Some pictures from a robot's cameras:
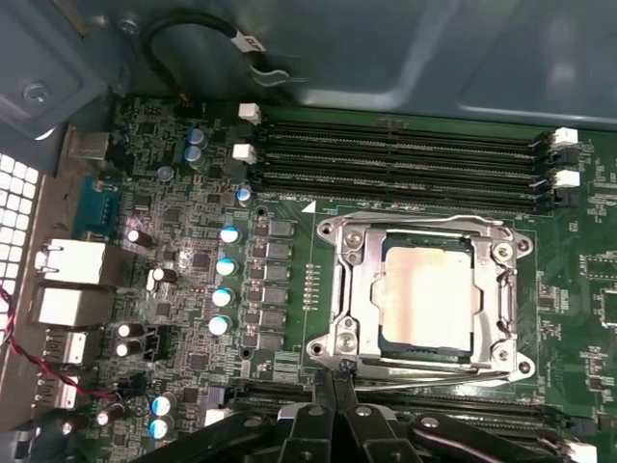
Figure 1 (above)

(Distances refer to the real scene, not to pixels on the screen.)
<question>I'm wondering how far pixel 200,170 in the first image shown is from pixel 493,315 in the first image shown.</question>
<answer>15.4 cm</answer>
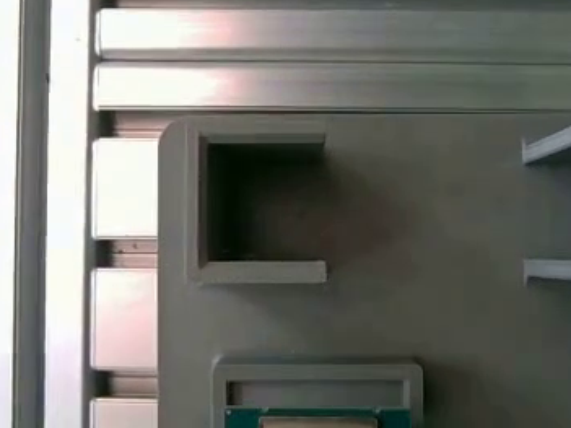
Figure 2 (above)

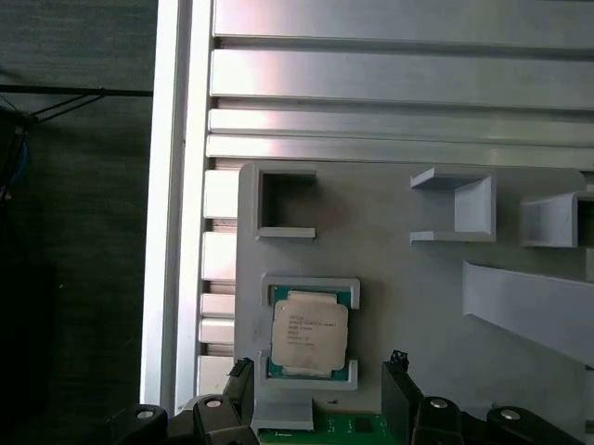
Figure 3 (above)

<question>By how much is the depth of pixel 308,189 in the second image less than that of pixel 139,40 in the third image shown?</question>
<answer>91.2 cm</answer>
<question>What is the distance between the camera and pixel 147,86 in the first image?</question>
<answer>18.9 cm</answer>
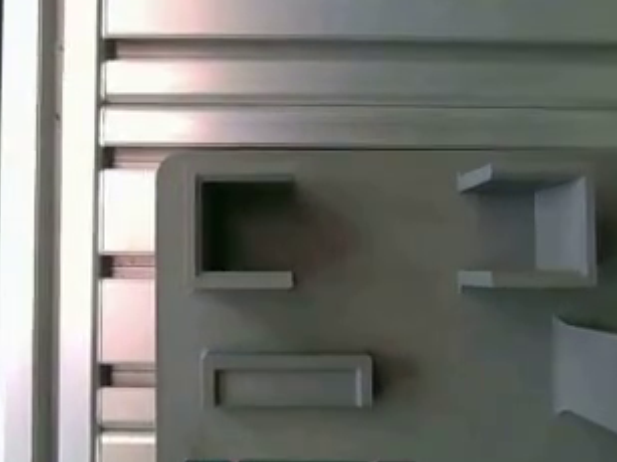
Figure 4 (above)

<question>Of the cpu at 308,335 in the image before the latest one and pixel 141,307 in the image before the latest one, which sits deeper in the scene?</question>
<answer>pixel 141,307 in the image before the latest one</answer>
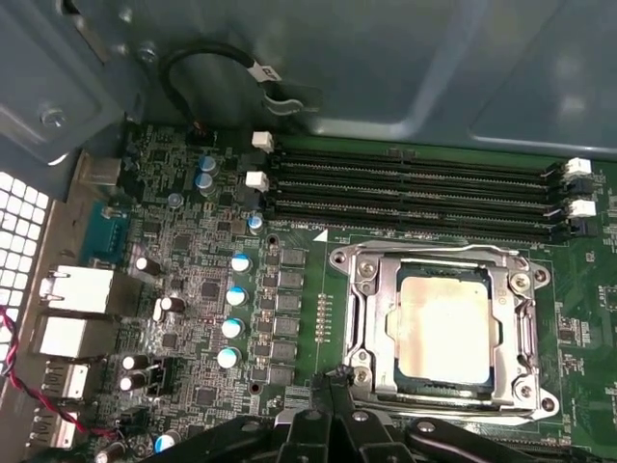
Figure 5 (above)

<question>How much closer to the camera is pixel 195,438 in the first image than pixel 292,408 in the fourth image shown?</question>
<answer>18.9 cm</answer>
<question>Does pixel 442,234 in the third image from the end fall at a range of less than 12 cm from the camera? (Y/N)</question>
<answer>N</answer>
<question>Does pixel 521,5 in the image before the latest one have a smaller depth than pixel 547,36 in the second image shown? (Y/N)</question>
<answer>N</answer>
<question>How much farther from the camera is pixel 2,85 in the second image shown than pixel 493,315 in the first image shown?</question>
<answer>2.8 cm</answer>
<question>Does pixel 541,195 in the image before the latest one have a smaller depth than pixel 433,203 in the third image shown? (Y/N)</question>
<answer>N</answer>
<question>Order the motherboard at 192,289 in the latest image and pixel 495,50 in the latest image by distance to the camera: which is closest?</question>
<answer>pixel 495,50 in the latest image</answer>
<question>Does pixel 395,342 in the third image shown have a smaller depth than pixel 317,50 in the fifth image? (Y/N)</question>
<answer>N</answer>
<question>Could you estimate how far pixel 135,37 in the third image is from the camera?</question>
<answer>110.5 cm</answer>
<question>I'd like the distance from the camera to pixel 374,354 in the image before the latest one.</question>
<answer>28.4 cm</answer>
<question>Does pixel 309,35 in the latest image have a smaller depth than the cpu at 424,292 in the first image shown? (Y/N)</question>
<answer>Y</answer>
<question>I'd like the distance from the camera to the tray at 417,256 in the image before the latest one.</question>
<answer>28.6 cm</answer>
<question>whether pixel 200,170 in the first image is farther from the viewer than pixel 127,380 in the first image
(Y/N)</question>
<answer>Y</answer>
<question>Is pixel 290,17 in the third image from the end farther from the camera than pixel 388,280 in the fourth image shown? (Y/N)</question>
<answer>N</answer>
